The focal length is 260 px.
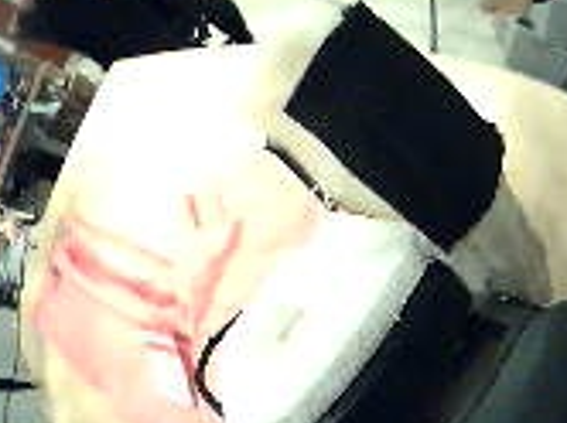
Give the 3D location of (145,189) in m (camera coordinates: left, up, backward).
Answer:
(0.175, 0.027, -0.296)

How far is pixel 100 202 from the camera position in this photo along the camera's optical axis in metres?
0.335

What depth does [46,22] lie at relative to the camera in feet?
1.523

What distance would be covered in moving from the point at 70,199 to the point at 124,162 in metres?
0.193

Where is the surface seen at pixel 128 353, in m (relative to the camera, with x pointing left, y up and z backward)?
(0.164, -0.167, -0.236)

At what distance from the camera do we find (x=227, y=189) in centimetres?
24.5

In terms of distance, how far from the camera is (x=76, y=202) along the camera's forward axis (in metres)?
0.373

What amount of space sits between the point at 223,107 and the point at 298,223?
0.526 feet

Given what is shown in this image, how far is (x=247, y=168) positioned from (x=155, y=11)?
2.812 feet

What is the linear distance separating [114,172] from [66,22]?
741 millimetres

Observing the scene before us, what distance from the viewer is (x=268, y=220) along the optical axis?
222 millimetres

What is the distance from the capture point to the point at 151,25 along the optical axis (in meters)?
0.680

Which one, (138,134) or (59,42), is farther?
(59,42)

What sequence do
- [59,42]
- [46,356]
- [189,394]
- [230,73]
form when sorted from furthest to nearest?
[59,42], [46,356], [230,73], [189,394]

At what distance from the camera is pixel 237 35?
1012 millimetres

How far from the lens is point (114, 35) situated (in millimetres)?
655

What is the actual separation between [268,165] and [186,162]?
107 millimetres

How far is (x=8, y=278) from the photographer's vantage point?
2.724ft

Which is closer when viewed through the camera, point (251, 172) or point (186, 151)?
point (251, 172)

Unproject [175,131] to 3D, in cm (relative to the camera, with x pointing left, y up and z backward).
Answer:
(13.3, 10.2, -29.6)

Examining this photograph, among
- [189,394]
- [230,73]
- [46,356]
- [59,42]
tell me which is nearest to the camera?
[189,394]

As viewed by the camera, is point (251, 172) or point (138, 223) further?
point (138, 223)

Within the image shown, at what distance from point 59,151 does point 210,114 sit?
1.225 metres
